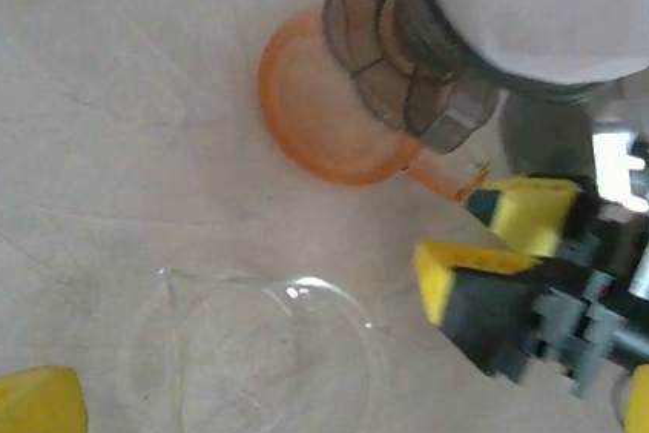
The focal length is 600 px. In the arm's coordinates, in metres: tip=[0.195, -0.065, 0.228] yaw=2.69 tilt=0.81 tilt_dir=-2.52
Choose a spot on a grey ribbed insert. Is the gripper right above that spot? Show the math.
Grey ribbed insert: at (398, 62)
Where the gripper would land: (146, 345)
Error right in the picture ≈ 0.079 m
Error up in the picture ≈ 0.117 m
Picture right, in the arm's axes = (cos(yaw), sin(yaw)) = (cos(2.69), sin(2.69)) = (-0.900, 0.436)
Picture up, in the arm's axes = (-sin(yaw), cos(yaw)) = (-0.436, -0.900)
Move = error right × picture right + error up × picture up = 0.079 × (-0.900, 0.436) + 0.117 × (-0.436, -0.900) = (-0.122, -0.071) m
Target = tip + move = (0.195, -0.065) + (-0.122, -0.071) = (0.073, -0.136) m
Length of the move = √((-0.122)² + (-0.071)²) = 0.141 m
Lined up (within 0.02 m)? 0.141 ≥ 0.02, so no
